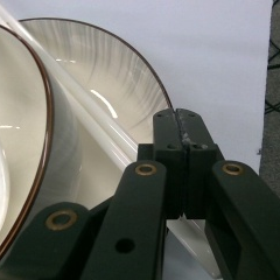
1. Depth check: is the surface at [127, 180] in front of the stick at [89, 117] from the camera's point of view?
Yes
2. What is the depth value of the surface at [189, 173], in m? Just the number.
0.082
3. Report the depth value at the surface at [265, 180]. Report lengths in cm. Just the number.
75.5
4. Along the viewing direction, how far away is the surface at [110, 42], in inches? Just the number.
5.9
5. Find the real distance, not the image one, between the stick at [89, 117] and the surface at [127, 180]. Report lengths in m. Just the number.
0.084
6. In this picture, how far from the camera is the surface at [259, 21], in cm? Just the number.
16.9
